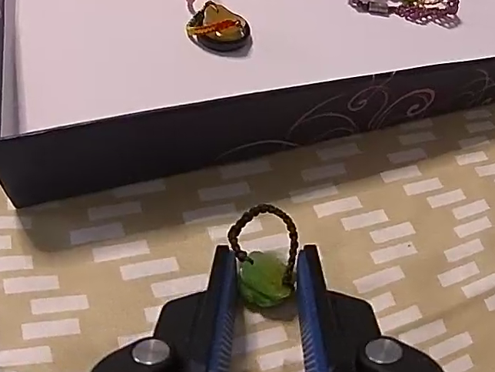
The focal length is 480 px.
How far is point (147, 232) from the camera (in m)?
0.134
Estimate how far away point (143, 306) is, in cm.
11.9
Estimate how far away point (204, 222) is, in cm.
13.9
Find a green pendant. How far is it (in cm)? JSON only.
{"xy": [260, 276], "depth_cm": 12.5}
